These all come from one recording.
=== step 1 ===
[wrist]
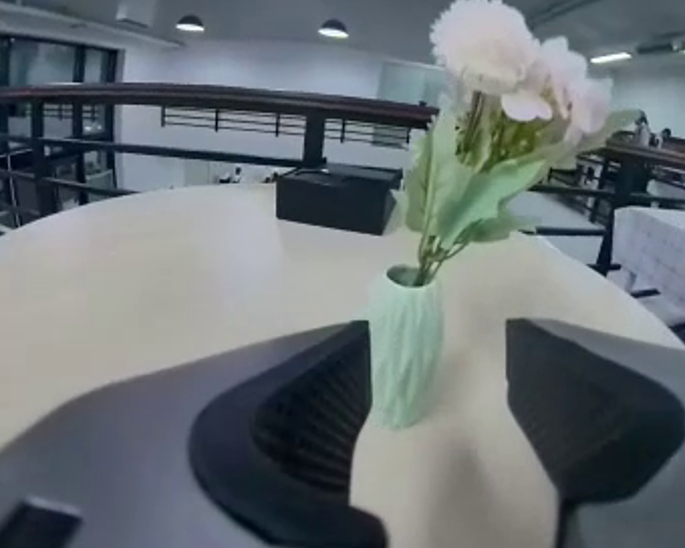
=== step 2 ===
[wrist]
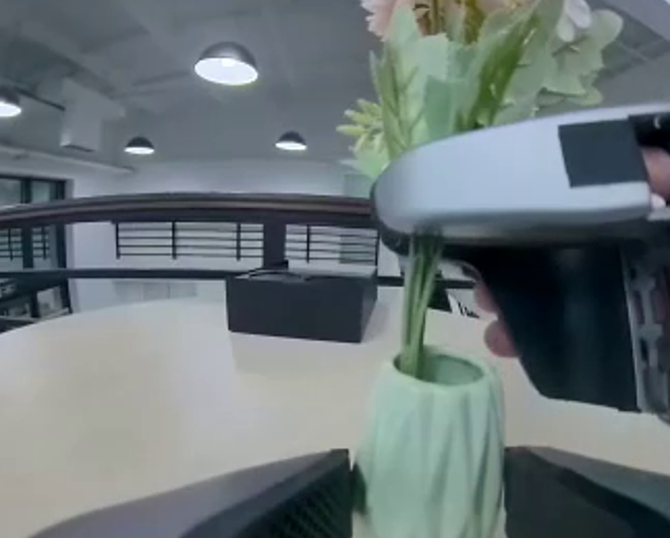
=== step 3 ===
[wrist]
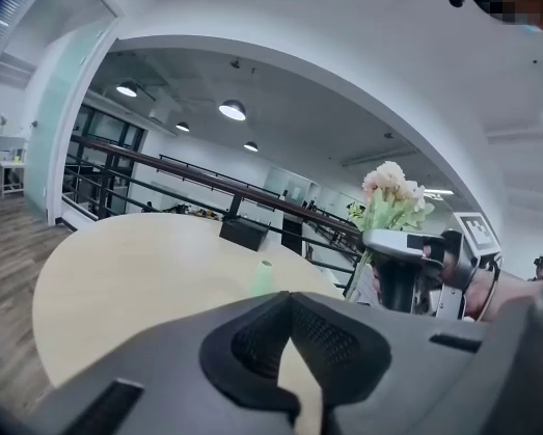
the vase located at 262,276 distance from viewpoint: 374 mm
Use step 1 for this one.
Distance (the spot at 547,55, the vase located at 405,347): 182 mm
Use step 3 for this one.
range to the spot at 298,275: 635 mm
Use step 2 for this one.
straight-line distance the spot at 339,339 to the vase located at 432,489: 367 mm
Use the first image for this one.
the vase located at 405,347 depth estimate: 185 mm
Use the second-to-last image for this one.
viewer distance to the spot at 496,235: 80 mm
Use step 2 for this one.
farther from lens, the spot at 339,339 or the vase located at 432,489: the spot at 339,339
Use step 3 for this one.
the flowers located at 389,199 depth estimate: 194 mm
